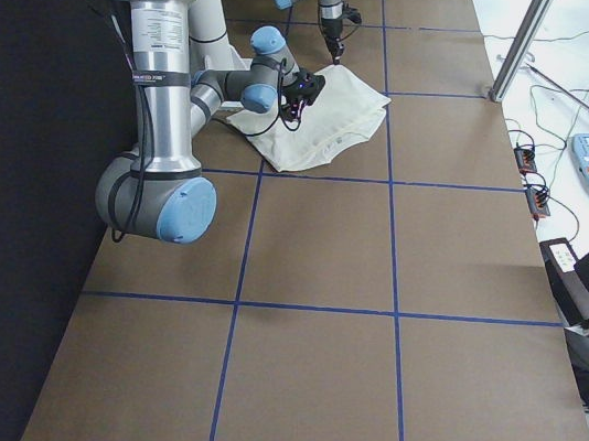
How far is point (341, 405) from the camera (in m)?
0.888
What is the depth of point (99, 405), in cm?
88.9
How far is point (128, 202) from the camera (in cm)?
67.7
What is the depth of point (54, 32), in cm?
92.1
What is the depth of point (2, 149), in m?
0.800
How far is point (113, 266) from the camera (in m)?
1.073
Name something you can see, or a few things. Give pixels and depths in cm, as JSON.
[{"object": "small black electronics box", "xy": [524, 157], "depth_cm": 137.7}]
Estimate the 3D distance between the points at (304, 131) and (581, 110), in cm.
107.7
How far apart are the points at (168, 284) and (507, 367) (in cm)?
84.2
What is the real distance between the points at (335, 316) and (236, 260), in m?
0.300
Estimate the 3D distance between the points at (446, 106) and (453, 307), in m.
0.720
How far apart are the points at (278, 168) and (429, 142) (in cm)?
49.9
